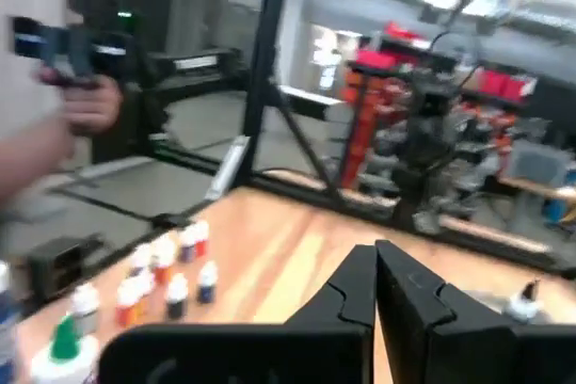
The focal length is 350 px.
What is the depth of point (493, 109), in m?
2.09
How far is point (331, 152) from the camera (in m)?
2.85
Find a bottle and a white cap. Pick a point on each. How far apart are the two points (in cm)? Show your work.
Bottle: at (84, 298), depth: about 30.4 cm
White cap: at (176, 291), depth: about 34.8 cm
Offset in the image plane: about 6.2 cm
Depth offset = 34.8 - 30.4 = 4.4 cm
Total distance = sqrt(offset in the image plane^2 + depth offset^2) = sqrt(6.2^2 + 4.4^2) = 7.6 cm
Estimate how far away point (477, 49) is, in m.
4.32
